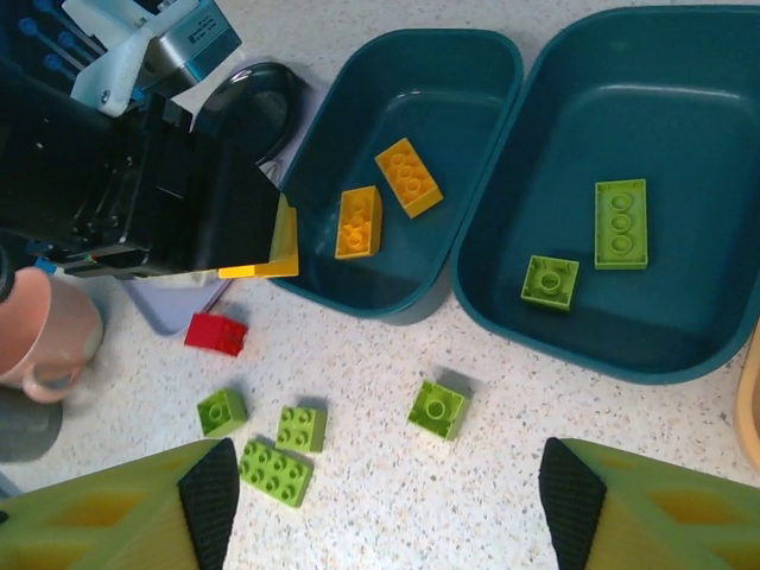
fingertips to the red lego, forward component along the tool axis only? Roughly is fine. ~28 cm.
Could you work out how far sideways the hand must move to line up with the lime green brick at (x=302, y=424)? Roughly is fine. 6 cm left.
Tell me the sideways distance I'd have to cover to line up with the red lego. Roughly is fine. 14 cm left.
What's the forward offset of the lime green brick at (x=302, y=424) from the fingertips along the tool axis? Roughly is fine. ~20 cm.
